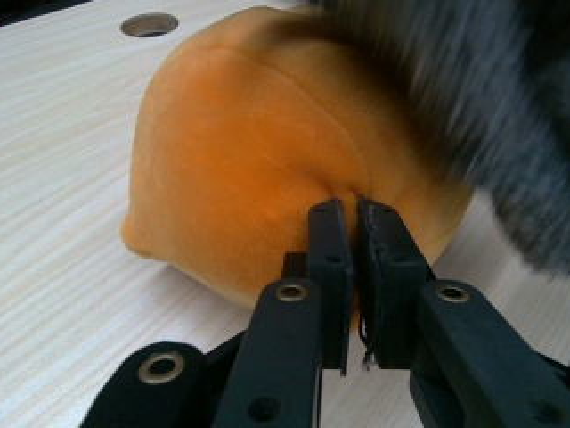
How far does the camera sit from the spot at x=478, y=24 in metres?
0.079 m

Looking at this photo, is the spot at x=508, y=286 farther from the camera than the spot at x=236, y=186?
yes

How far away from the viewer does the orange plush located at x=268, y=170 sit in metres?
0.097 m

